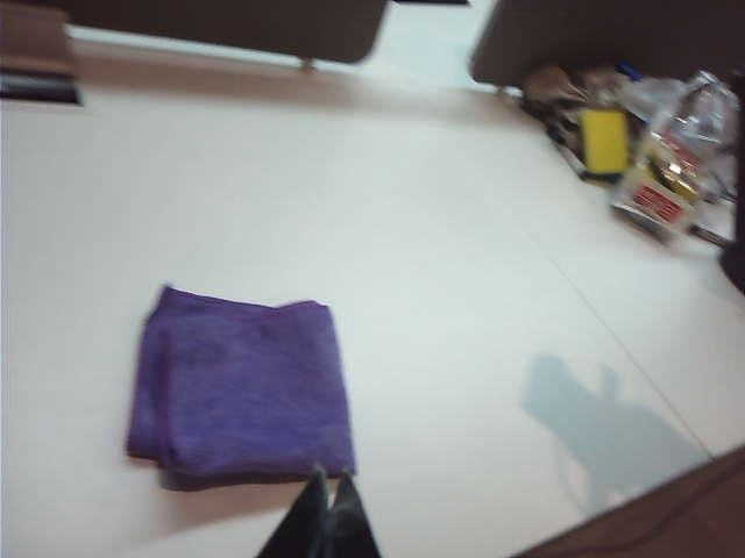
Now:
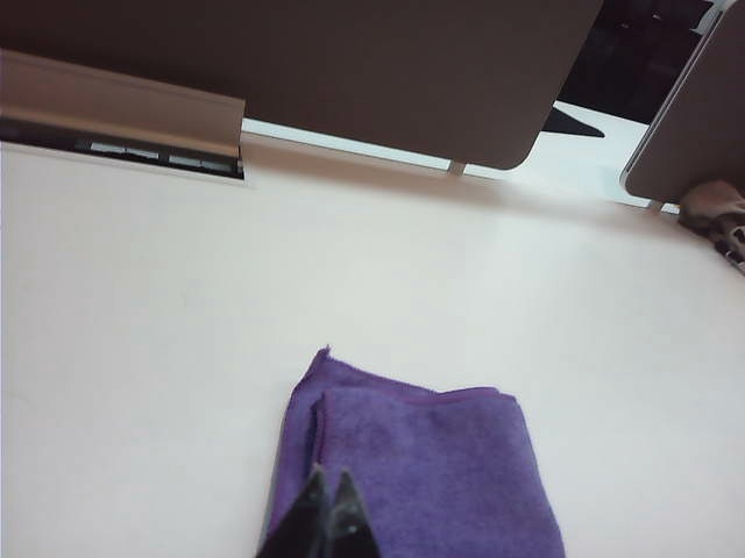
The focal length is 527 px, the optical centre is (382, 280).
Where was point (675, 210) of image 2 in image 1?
[519, 94]
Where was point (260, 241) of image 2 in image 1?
[104, 175]
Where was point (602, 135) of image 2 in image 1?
[469, 4]
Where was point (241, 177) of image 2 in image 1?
[78, 101]
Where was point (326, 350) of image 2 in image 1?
[167, 285]
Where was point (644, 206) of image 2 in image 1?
[489, 92]
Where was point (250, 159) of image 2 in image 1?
[87, 77]
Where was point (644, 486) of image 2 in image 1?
[426, 356]
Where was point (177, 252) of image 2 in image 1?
[23, 199]
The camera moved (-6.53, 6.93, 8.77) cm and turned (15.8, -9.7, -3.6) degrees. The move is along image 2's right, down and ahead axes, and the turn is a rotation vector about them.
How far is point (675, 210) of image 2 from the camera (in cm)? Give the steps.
In image 1: (519, 94)
Lens distortion: small
Without the rotation = (519, 94) rotated by (-15.8, 9.7, 3.6) degrees = (617, 252)
Parallax in x = 617 - 675 = -58 px
Pixels from centre = 617 - 382 = 235 px
Depth = (focal length * move right - pixels from centre * move ahead) / parallax = (527 * (-6.53) - 235 * 8.77) / (-58) = (-3441.31 - 2060.95) / (-58) = -5502.26 / (-58) = 94.9 cm
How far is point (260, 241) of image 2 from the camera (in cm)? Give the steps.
In image 1: (104, 175)
Lens distortion: small
Without the rotation = (104, 175) rotated by (-15.8, 9.7, 3.6) degrees = (216, 311)
Parallax in y = 311 - 241 = 70 px
Pixels from centre = 311 - 280 = 31 px
Depth = (focal length * move down - pixels from centre * move ahead) / parallax = (527 * 6.93 - 31 * 8.77) / 70 = (3652.11 - 271.87) / 70 = 3380.24 / 70 = 48.3 cm
